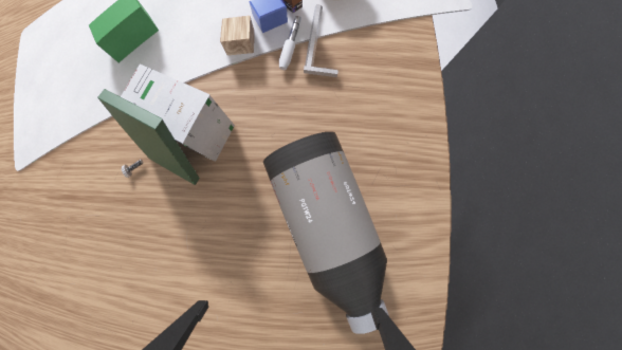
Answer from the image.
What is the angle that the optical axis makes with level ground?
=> 83 deg
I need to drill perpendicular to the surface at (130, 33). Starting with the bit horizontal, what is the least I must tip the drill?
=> 0 deg
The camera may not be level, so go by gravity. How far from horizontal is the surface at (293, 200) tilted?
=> 38 deg
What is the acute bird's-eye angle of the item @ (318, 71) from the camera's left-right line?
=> 82 deg
